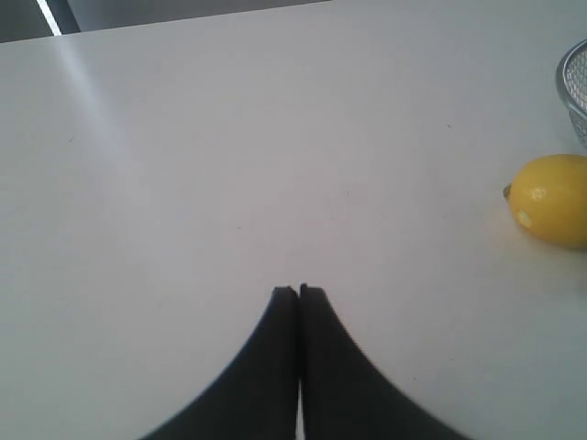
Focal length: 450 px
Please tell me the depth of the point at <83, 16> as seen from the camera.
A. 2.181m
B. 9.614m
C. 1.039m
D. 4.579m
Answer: C.
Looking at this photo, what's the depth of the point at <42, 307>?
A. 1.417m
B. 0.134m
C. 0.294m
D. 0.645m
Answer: C.
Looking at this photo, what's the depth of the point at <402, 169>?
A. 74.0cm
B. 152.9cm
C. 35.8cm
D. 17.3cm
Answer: C.
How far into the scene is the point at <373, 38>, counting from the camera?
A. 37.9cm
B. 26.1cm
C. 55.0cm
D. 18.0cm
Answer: C.
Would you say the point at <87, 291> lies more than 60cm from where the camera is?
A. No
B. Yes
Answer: A.
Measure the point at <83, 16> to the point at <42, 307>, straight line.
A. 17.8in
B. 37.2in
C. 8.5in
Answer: B.
